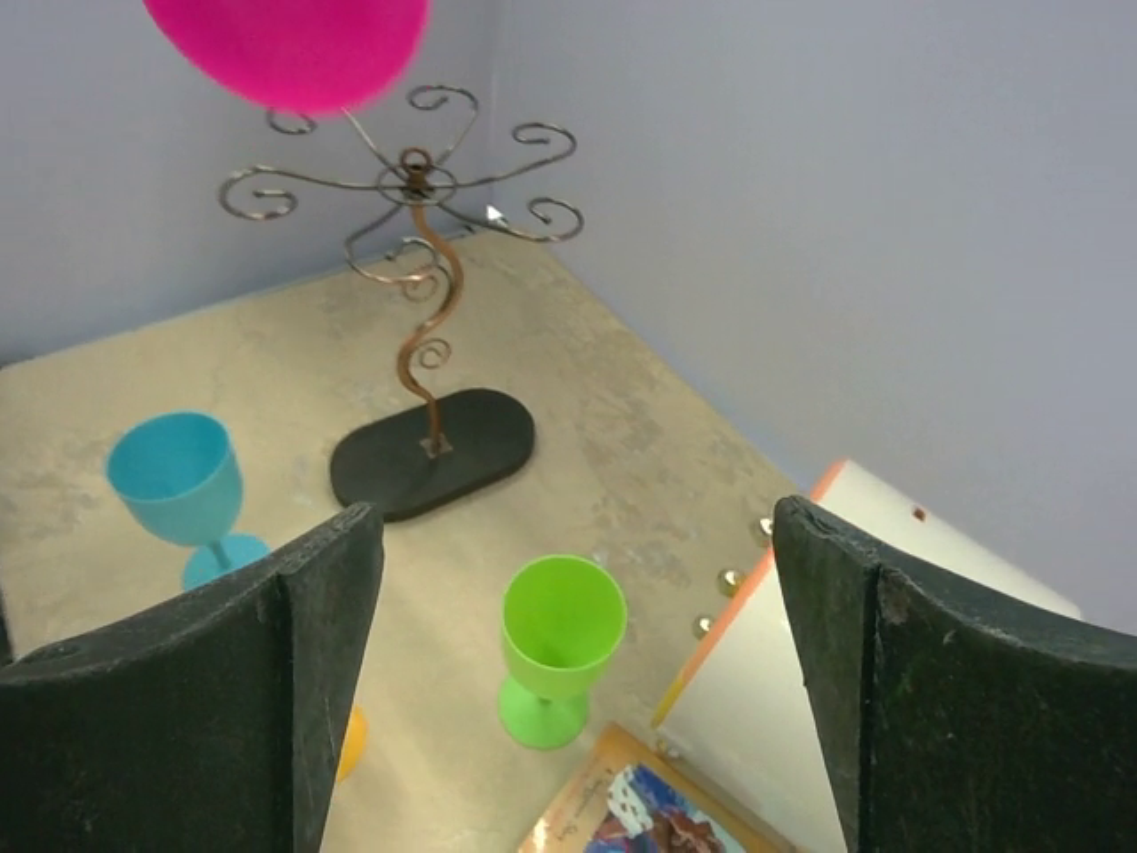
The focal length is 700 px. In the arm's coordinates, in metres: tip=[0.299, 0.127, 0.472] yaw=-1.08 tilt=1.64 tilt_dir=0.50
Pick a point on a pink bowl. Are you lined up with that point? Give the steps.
Pink bowl: at (313, 57)
Where the gripper would land, going straight down: below the picture
Error right in the picture ≈ -0.087 m
Error up in the picture ≈ 0.141 m
Picture right, in the arm's axes = (cos(yaw), sin(yaw)) = (cos(-1.08), sin(-1.08)) = (0.471, -0.882)
Picture up, in the arm's axes = (-sin(yaw), cos(yaw)) = (0.882, 0.471)
Move = error right * picture right + error up * picture up = -0.087 * (0.471, -0.882) + 0.141 * (0.882, 0.471) = (0.083, 0.143) m
New position = tip + move = (0.299, 0.127) + (0.083, 0.143) = (0.382, 0.270) m
Length of the move = sqrt(0.083^2 + 0.143^2) = 0.165 m
Lined up (within 0.02 m)? 0.165 >= 0.02, so no
